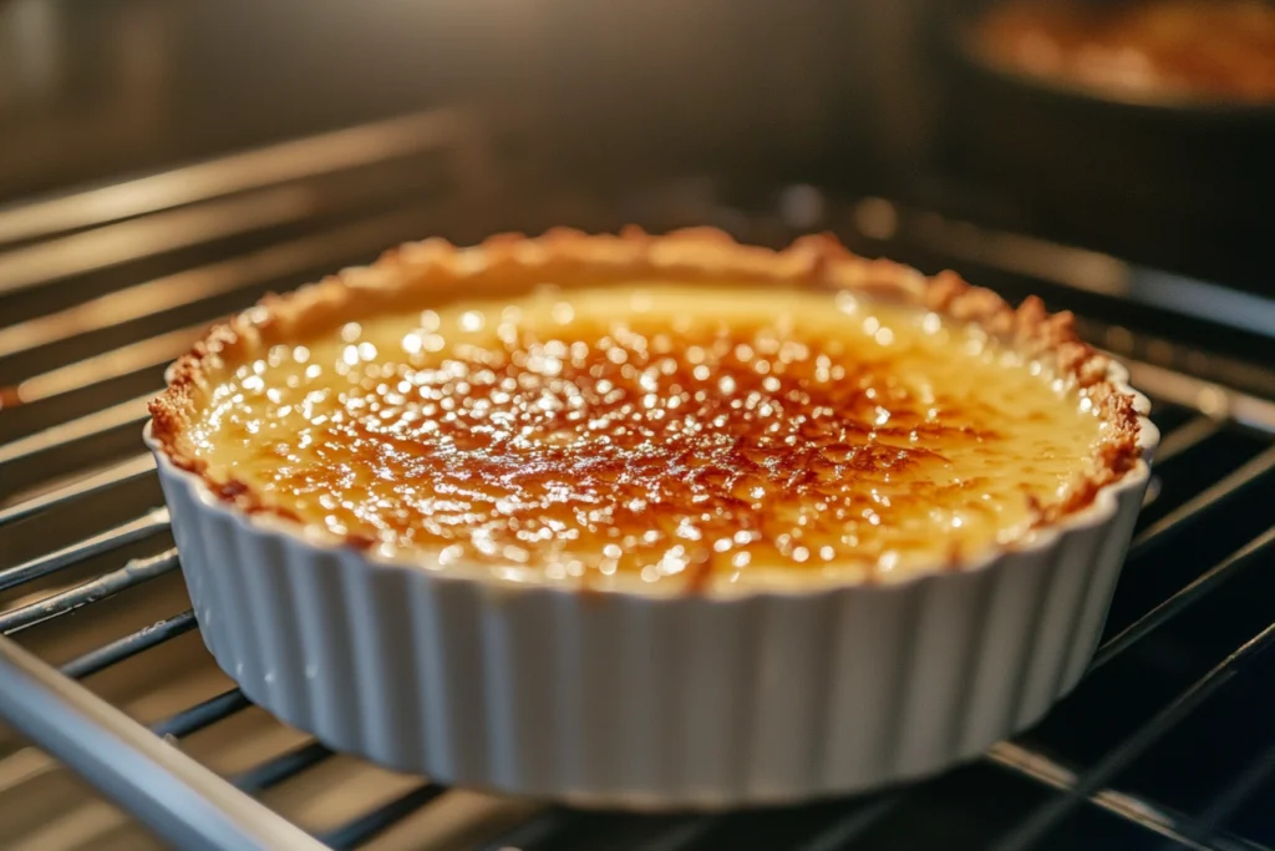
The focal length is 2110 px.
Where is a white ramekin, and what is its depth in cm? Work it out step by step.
Position in the image: (651, 663)
Opposite edges: (216, 656), (1080, 663)
Size in pixels = √((1080 − 216)² + (663 − 656)²) = 864 px
True size ≈ 15.1 cm
Depth = focal length × true size / size in pixels = 2110 × 15.1 / 864 = 36.9 cm
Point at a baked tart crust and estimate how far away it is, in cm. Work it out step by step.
Position in the image: (648, 259)
Opposite edges: (212, 328), (1107, 359)
Size in pixels = √((1107 − 212)² + (359 − 328)²) = 896 px
True size ≈ 21.2 cm
Depth = focal length × true size / size in pixels = 2110 × 21.2 / 896 = 49.9 cm
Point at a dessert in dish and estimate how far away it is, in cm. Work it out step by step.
Position in the image: (669, 484)
Opposite edges: (171, 499), (1127, 522)
Size in pixels = √((1127 − 171)² + (522 − 499)²) = 956 px
True size ≈ 18.1 cm
Depth = focal length × true size / size in pixels = 2110 × 18.1 / 956 = 39.9 cm
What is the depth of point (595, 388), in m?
0.461
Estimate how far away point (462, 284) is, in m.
0.513
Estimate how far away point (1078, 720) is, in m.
0.434
